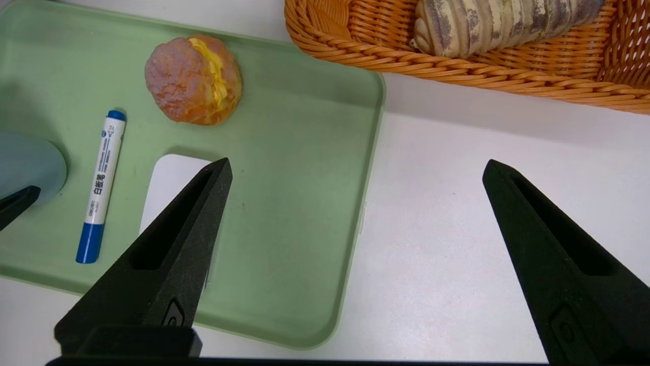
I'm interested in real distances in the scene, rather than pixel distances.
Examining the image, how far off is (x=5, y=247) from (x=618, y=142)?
0.586 m

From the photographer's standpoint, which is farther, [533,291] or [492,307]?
[492,307]

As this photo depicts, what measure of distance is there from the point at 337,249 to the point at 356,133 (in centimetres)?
10.7

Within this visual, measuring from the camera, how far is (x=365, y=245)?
0.991 feet

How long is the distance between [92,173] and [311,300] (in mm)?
245

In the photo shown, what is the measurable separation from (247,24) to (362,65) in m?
0.150

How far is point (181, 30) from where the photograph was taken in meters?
0.309

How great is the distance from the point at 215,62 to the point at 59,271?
0.843 feet

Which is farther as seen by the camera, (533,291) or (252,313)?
(252,313)

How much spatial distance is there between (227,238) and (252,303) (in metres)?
0.065

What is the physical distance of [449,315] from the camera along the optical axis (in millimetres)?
297

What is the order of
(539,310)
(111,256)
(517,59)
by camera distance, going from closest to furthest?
(539,310) < (517,59) < (111,256)

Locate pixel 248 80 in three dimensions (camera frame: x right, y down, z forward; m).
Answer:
(-0.074, -0.098, 0.308)

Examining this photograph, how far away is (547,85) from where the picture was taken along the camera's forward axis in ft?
0.709

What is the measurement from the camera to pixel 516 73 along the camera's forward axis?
0.699 ft

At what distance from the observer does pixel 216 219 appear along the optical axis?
0.346ft

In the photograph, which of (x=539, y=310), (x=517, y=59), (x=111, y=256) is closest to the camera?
(x=539, y=310)

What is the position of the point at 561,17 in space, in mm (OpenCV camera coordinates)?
(176, -126, 245)

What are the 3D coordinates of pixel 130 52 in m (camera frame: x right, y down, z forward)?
(-0.191, -0.128, 0.316)

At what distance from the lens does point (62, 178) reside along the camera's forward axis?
0.315 meters

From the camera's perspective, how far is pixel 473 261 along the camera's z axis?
296mm

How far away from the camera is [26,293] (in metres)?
0.323

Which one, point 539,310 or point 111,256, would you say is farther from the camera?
point 111,256
